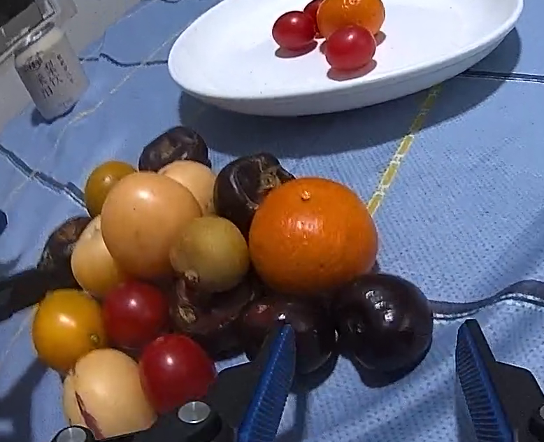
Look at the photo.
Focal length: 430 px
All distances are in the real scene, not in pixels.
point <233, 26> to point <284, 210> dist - 26.3 centimetres.
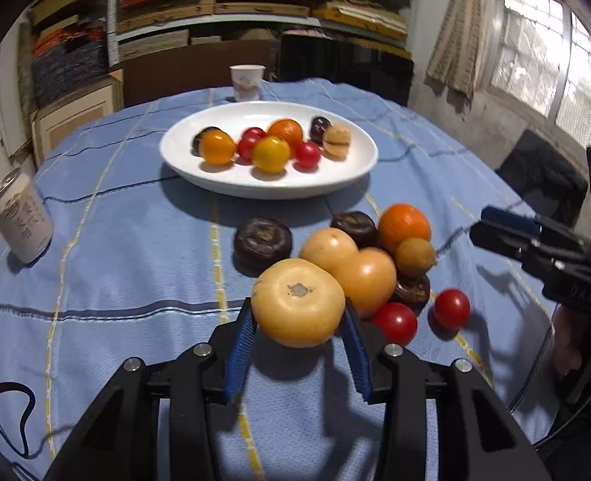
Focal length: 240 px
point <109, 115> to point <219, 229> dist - 59.7 centimetres.
